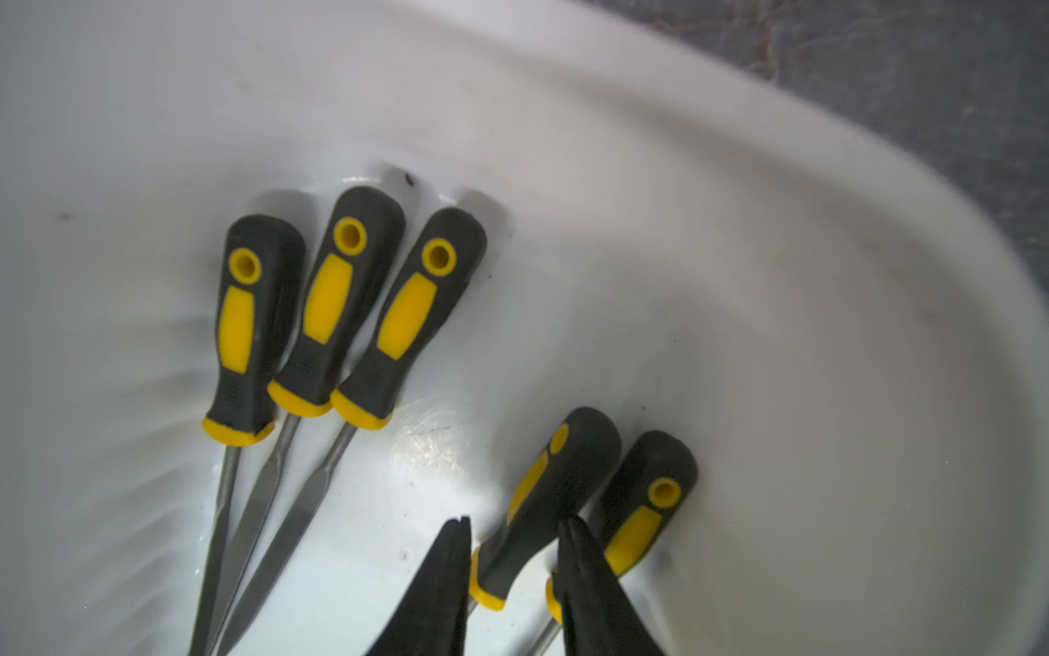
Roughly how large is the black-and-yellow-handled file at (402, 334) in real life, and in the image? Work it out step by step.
Actual size ≈ 6.3 cm
Edge pixels: (353, 425), (468, 213)
Size in pixels = √((468 − 353)² + (425 − 213)²) = 241 px
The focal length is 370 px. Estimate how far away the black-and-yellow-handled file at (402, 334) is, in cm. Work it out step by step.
Distance = focal length × actual size / size in pixels = 370 × 6.3 / 241 = 9.7 cm
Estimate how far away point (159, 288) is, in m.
0.091
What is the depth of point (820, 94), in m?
0.095
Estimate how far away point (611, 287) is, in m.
0.099
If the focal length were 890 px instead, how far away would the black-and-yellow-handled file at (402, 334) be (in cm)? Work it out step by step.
Distance = focal length × actual size / size in pixels = 890 × 6.3 / 241 = 23.3 cm
